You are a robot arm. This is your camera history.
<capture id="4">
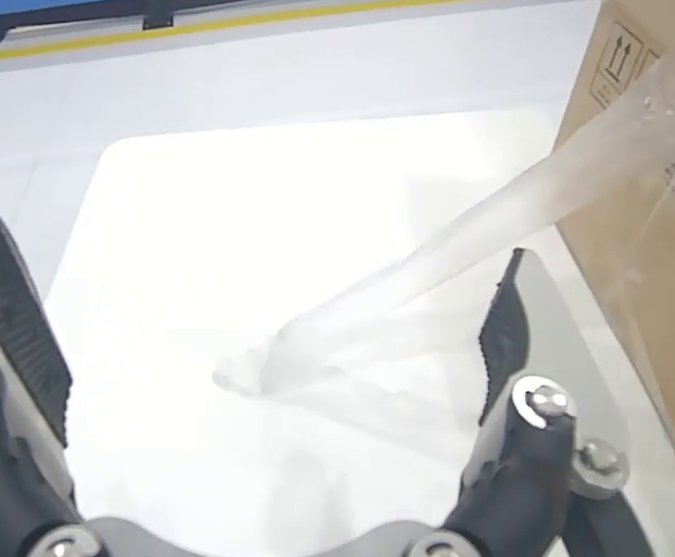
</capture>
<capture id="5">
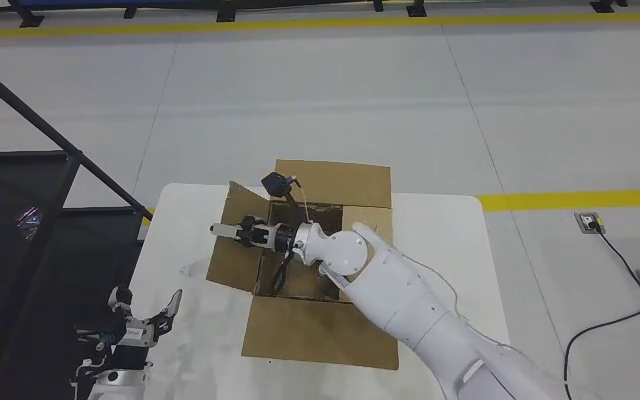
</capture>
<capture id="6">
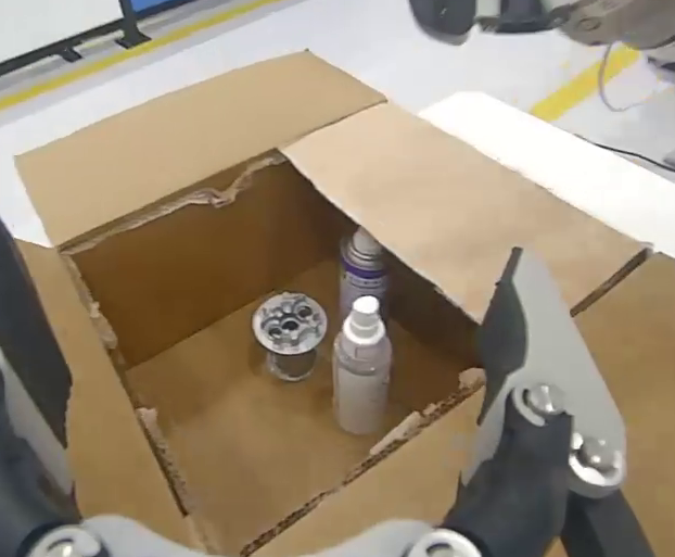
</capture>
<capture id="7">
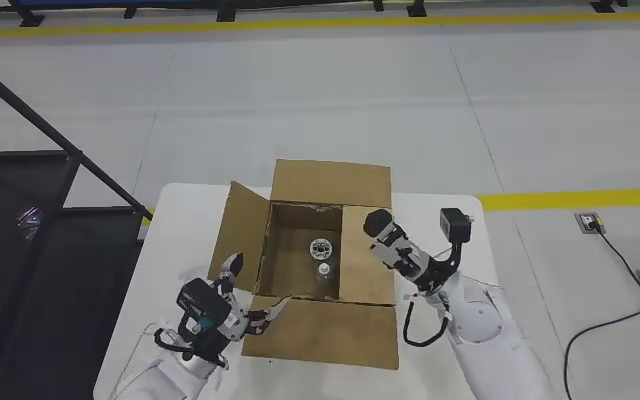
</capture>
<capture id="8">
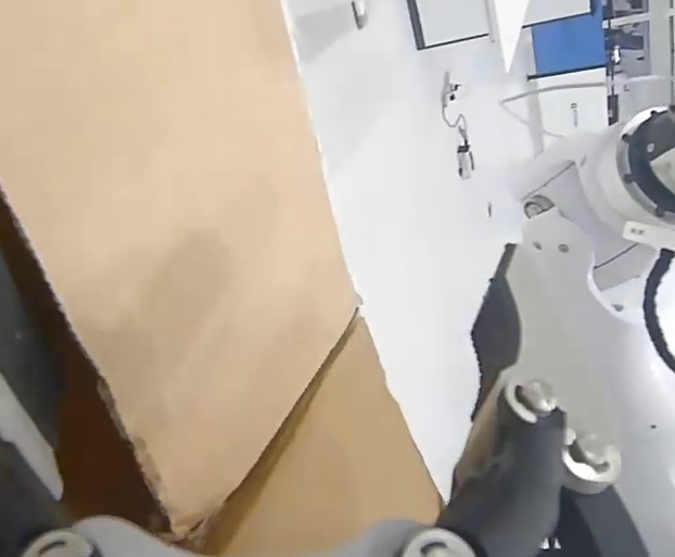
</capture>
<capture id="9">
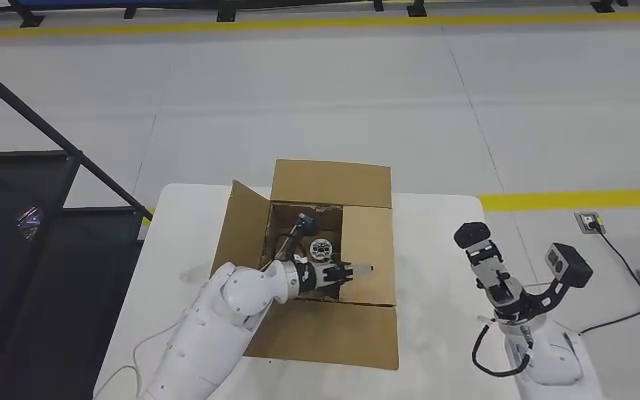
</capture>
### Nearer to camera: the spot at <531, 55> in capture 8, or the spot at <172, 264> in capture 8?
The spot at <172, 264> in capture 8, by the look of it.

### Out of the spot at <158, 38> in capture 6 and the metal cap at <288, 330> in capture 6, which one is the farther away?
I'd go with the spot at <158, 38> in capture 6.

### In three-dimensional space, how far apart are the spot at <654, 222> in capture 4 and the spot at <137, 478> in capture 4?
31.4cm or so.

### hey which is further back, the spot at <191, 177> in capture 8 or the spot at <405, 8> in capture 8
My answer is the spot at <405, 8> in capture 8.

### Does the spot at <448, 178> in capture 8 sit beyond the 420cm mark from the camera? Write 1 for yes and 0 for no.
0

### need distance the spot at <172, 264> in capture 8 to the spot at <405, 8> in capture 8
I get 290.7cm.

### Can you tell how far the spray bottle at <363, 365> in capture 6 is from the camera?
It's roughly 35.3cm from the lens.

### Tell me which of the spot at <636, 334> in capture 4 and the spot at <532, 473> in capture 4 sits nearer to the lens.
Pretty sure it's the spot at <532, 473> in capture 4.

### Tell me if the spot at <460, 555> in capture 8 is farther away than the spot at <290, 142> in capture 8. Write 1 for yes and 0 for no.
0

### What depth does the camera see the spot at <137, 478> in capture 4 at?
Around 28.6cm.

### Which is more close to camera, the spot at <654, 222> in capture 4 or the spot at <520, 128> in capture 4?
the spot at <654, 222> in capture 4

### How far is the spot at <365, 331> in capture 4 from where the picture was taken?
About 35.5cm from the camera.

